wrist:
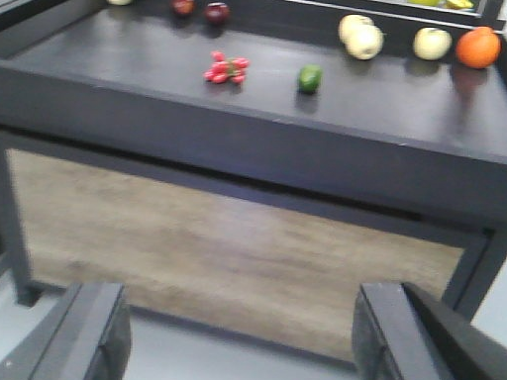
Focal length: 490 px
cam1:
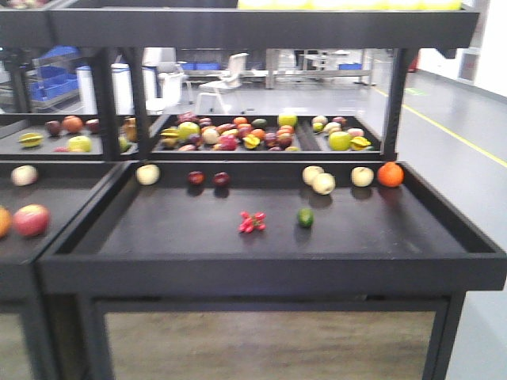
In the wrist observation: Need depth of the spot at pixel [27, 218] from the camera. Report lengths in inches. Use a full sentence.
From the lens, the spot at pixel [27, 218] is about 44.3 inches away.
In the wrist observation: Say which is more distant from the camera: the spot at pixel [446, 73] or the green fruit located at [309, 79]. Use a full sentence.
Between the spot at pixel [446, 73] and the green fruit located at [309, 79], the object deeper in the scene is the spot at pixel [446, 73].
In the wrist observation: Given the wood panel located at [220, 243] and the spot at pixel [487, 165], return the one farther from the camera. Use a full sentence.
Seen from the camera, of the wood panel located at [220, 243] and the spot at pixel [487, 165] the further one is the wood panel located at [220, 243].
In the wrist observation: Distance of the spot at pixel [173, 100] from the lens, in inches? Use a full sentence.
Along the camera's viewing axis, the spot at pixel [173, 100] is 31.1 inches out.
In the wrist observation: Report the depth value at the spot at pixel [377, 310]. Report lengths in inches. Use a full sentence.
Relative to the camera, the spot at pixel [377, 310] sits at a depth of 4.3 inches.
